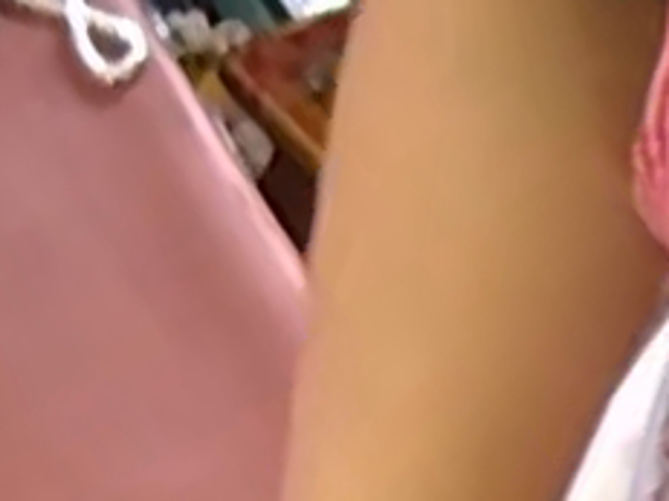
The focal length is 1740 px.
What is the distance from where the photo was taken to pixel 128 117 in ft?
2.61

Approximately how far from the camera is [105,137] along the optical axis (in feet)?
2.56

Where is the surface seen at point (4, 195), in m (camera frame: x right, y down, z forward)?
(-0.141, -0.023, 0.738)

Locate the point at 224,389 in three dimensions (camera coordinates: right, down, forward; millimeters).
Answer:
(-43, 54, 679)

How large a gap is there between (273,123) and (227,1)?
815 millimetres

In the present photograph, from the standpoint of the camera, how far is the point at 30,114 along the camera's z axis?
30.69 inches

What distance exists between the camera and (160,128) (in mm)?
791

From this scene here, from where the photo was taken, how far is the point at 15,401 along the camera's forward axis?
65.9 cm

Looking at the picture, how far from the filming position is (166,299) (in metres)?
0.70

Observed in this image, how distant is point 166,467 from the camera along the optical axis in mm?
657

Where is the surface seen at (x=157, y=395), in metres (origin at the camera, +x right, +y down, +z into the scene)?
(-0.068, 0.056, 0.673)

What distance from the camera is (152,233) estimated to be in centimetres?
73.1

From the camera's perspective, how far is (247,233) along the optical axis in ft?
2.41

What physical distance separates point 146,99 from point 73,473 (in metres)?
0.22
